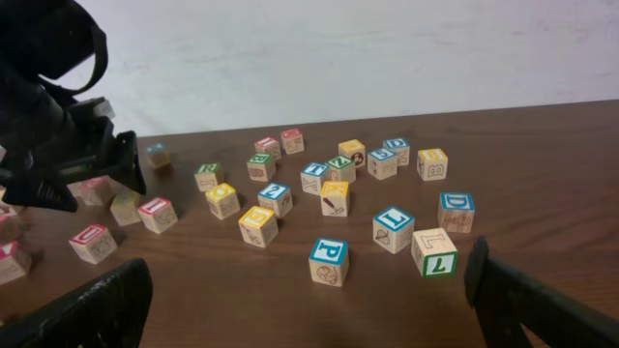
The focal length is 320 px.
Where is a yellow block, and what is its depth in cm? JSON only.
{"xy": [224, 189], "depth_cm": 39.5}
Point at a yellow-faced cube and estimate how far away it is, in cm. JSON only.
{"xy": [258, 221], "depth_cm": 33.6}
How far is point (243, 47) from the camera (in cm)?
56.1
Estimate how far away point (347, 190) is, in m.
0.36
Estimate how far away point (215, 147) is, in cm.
58.3
